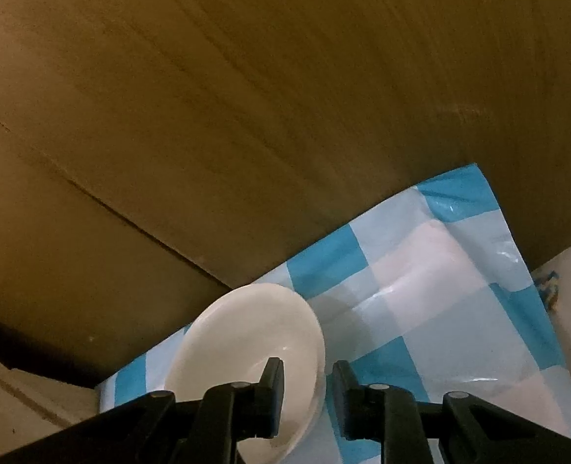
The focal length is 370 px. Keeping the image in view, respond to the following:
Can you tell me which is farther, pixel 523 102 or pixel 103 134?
pixel 523 102

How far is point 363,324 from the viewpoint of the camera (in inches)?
7.94

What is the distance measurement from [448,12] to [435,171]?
113mm

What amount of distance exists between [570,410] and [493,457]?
11.2cm

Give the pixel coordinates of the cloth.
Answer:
[441, 314]

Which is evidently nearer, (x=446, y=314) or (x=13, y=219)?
(x=446, y=314)

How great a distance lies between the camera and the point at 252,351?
0.647 feet

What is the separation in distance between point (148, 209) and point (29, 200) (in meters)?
0.089

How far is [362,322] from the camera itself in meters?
0.202

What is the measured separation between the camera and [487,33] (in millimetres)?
180

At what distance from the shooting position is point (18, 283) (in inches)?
9.65

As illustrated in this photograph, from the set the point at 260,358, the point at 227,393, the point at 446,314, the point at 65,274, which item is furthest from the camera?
the point at 65,274

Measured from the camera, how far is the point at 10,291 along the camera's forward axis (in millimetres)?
248

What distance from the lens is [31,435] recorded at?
0.765 ft

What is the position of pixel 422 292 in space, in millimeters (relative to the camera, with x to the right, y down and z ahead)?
(76, 32, 191)

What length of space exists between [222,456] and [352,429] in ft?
0.152

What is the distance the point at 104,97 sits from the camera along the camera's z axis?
176 mm

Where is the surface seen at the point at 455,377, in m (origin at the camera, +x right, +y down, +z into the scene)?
(0.082, 0.068, 0.152)
